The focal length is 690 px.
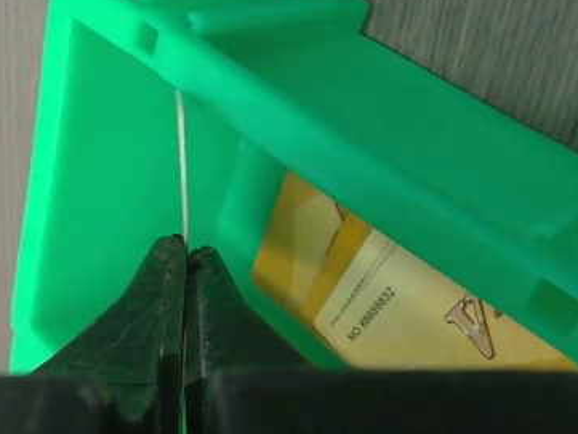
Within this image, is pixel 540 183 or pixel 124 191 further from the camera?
pixel 124 191

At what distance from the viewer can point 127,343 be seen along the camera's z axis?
89mm

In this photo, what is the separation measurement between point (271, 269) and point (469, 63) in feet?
0.311

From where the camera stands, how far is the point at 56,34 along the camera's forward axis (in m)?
0.151

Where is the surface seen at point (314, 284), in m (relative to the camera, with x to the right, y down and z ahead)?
(0.007, 0.021, 0.223)

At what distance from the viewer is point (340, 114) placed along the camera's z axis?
0.134 metres

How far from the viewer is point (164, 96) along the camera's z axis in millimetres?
180

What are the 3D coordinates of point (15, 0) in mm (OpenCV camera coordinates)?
(-125, -99, 299)

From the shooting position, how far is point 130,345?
8.8 cm

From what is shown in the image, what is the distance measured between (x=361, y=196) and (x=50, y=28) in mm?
87

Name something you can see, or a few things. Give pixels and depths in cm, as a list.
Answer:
- thin card (183, 162): 19.6 cm
- yellow card (397, 298): 20.1 cm

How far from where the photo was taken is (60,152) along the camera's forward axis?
0.544ft

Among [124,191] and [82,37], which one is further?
[124,191]

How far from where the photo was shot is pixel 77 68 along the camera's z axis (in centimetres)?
15.4

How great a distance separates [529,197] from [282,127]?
0.145 ft

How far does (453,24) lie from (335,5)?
0.030 meters

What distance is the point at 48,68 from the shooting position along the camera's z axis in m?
0.158
